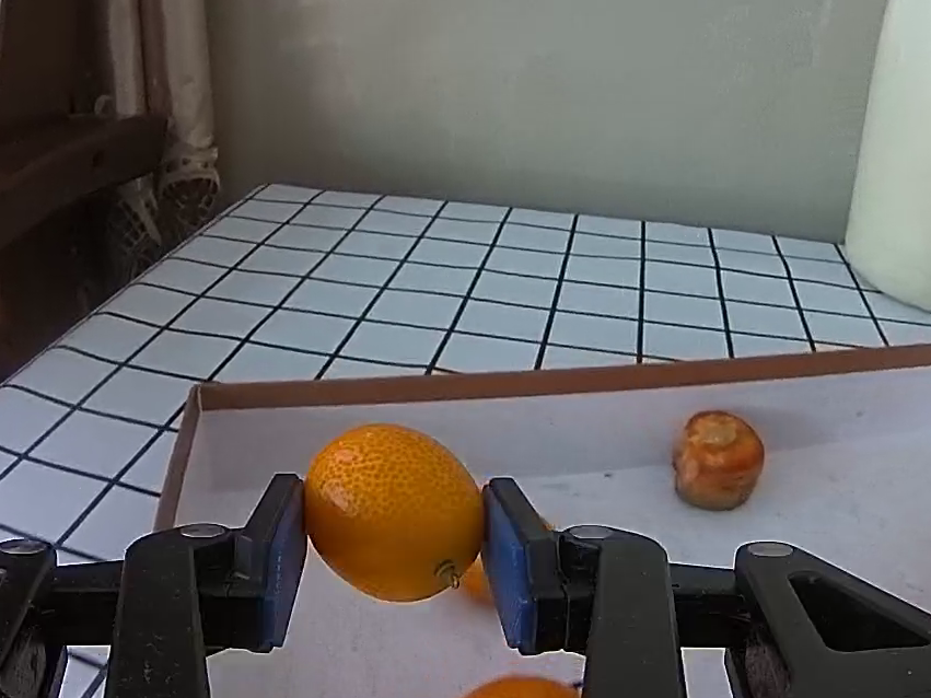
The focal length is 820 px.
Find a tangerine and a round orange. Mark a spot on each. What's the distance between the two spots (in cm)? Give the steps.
Tangerine: at (514, 696), depth ≈ 17.5 cm
Round orange: at (393, 509), depth ≈ 13.9 cm
Difference across the image ≈ 6.3 cm
Depth difference = 17.5 - 13.9 = 3.6 cm
Straight-line distance = √(difference across the image² + depth difference²) = √(6.3² + 3.6²) = 7.3 cm
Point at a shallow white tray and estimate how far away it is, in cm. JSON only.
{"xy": [879, 479], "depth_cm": 28.8}
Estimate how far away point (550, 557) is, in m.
0.11
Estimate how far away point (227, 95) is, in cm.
66.6
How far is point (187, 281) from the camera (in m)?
0.48
